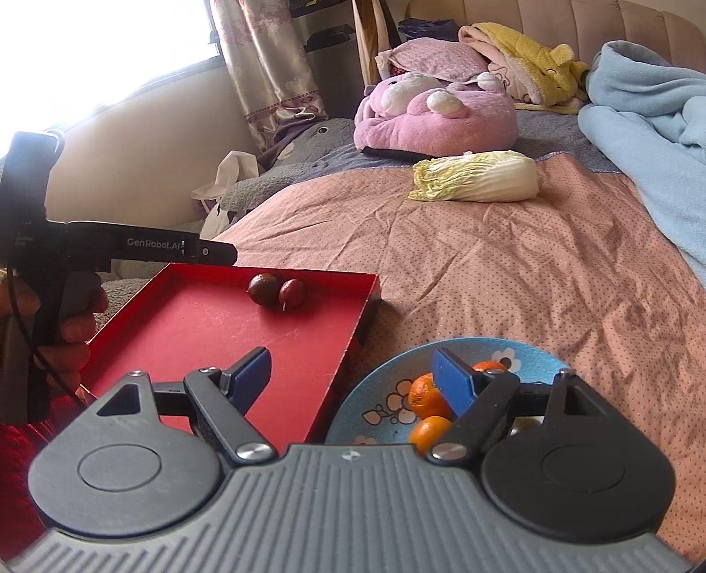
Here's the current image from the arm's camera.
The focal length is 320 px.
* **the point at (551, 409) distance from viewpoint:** 6.6 centimetres
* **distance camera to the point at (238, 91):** 138.9 centimetres
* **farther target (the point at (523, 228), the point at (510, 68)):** the point at (510, 68)
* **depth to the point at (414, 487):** 4.7 centimetres
